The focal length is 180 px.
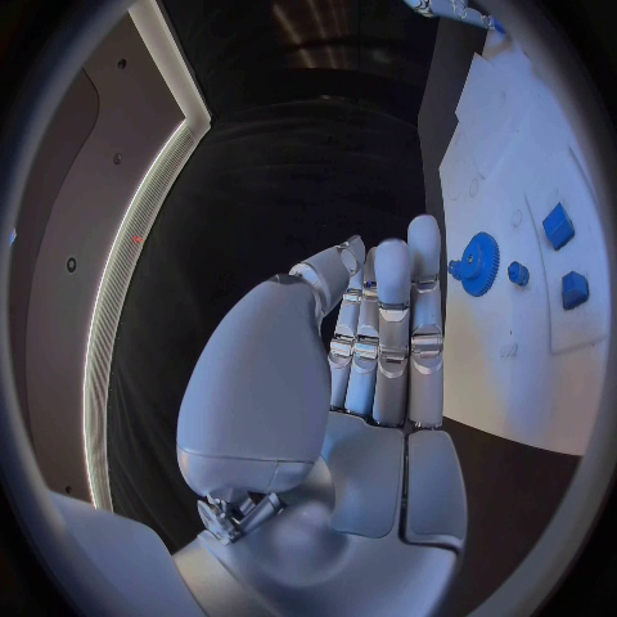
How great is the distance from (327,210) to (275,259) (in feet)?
0.853

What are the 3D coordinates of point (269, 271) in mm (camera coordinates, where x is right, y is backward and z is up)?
(-156, -641, 115)

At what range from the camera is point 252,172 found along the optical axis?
0.804m

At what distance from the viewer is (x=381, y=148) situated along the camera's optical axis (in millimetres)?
702

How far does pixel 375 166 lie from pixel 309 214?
38.0 centimetres

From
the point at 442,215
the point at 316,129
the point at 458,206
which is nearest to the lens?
the point at 458,206

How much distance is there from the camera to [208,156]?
0.969m

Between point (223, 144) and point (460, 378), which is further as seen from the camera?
point (223, 144)

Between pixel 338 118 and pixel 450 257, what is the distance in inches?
40.76

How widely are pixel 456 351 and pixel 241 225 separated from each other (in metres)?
0.819

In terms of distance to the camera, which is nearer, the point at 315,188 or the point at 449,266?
the point at 449,266

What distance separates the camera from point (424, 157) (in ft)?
1.140

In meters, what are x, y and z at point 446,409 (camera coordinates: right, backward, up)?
(0.180, -0.179, -0.105)

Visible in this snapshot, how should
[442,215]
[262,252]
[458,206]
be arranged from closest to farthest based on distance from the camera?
[458,206]
[442,215]
[262,252]

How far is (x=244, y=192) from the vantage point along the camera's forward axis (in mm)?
775

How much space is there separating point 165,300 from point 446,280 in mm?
1074

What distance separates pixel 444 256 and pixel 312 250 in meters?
0.458

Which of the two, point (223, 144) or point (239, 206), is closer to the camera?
point (239, 206)

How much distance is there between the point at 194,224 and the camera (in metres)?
0.795

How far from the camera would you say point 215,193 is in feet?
2.703

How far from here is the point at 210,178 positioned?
34.66 inches

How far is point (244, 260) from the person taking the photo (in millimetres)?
673

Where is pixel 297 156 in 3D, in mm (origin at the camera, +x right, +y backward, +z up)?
(-70, -778, 638)
